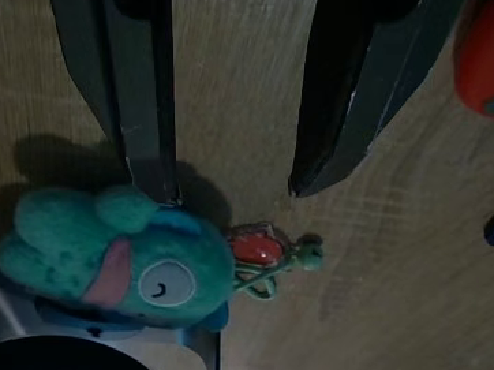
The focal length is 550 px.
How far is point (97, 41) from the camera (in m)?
0.07
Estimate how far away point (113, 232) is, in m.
0.22
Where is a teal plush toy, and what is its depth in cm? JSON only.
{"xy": [118, 269], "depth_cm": 22.1}
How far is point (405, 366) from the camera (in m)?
0.40
